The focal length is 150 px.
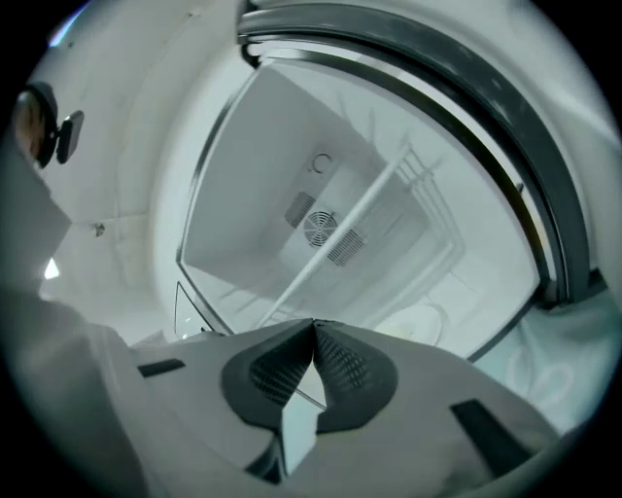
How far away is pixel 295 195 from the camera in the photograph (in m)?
0.34

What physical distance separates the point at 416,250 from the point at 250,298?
1.182 ft

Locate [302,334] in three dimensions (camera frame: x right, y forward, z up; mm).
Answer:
(-6, 87, -57)

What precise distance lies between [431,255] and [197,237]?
462mm

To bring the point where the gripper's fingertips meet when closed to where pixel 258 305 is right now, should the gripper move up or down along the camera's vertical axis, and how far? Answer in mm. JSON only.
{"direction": "down", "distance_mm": 68}

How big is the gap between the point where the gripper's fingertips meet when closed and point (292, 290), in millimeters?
88

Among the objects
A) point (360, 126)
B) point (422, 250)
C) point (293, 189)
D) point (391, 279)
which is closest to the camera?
point (360, 126)

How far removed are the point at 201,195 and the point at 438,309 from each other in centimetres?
41.3

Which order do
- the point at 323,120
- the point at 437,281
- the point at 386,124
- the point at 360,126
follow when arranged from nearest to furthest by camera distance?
1. the point at 386,124
2. the point at 360,126
3. the point at 323,120
4. the point at 437,281

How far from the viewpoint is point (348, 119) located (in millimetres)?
147

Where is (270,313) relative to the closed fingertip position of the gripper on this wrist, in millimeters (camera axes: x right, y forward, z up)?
(-59, 111, -54)

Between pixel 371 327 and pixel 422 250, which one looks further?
pixel 371 327

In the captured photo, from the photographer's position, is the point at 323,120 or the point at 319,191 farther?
the point at 319,191

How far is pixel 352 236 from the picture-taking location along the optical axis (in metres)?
0.32

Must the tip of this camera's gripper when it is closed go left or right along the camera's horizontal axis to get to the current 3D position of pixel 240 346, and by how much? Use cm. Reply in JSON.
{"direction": "left", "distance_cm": 2.6}

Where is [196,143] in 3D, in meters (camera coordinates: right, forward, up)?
(-0.815, 0.750, 0.734)

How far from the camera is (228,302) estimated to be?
244 millimetres

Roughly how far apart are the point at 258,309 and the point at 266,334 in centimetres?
22.9

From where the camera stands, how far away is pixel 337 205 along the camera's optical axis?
0.31 m

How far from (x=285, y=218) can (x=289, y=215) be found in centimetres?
1.4

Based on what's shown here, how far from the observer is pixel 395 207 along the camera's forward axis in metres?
0.27

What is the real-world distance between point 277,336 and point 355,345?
4.2 cm

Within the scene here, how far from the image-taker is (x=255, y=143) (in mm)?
186

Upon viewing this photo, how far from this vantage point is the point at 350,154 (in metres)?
0.26

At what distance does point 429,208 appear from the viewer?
20.7 cm

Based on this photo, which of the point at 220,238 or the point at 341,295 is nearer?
the point at 220,238

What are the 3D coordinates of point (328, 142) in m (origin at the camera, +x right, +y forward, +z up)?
(0.036, 0.270, 0.220)
